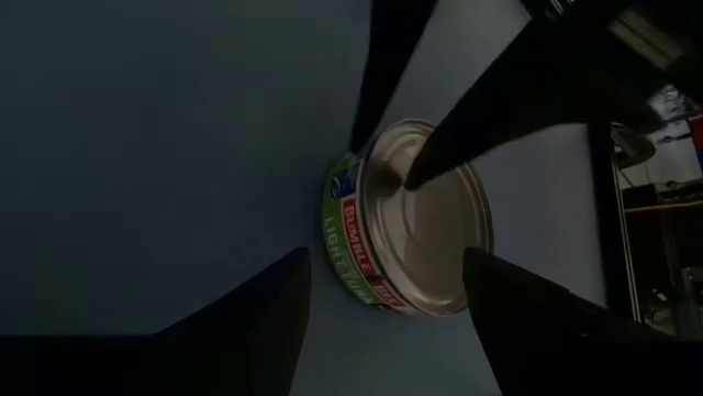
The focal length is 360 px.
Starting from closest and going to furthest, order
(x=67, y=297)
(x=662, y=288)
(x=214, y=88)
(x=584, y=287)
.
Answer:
(x=67, y=297)
(x=214, y=88)
(x=584, y=287)
(x=662, y=288)

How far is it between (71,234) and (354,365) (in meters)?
0.11

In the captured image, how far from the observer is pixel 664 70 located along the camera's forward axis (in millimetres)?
87

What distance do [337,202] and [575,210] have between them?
30.6cm

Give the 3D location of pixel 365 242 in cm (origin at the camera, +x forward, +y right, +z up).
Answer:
(13.2, 0.4, -1.5)

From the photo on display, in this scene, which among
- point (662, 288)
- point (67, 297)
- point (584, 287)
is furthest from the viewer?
point (662, 288)

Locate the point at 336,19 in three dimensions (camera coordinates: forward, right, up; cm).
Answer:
(19.4, -0.9, 9.9)

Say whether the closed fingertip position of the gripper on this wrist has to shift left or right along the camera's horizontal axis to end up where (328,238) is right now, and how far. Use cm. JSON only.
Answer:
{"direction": "left", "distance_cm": 2.1}

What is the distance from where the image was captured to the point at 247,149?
14.2cm

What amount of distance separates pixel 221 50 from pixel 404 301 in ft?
0.41

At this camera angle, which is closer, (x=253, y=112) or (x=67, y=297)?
(x=67, y=297)

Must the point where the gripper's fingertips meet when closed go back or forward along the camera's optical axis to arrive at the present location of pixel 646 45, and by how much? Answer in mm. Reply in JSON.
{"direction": "back", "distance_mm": 23}

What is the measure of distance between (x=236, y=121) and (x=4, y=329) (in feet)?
0.30

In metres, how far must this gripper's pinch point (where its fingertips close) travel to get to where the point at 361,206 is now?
0.03

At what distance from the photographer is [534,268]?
26.9cm

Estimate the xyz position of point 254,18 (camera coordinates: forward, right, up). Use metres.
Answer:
(0.160, -0.045, 0.082)

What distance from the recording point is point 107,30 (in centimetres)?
11.9

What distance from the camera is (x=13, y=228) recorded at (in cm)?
9.3

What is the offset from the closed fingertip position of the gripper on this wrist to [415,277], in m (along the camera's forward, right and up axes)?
(0.029, 0.013, -0.011)

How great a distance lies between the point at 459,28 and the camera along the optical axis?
0.937 ft

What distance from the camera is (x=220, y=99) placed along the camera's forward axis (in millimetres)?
140

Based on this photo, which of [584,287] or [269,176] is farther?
[584,287]

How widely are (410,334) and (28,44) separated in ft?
0.59

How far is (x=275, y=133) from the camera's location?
0.499 feet

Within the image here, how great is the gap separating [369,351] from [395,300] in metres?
0.03

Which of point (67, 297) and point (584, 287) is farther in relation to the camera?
point (584, 287)

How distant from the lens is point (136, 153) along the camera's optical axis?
116mm
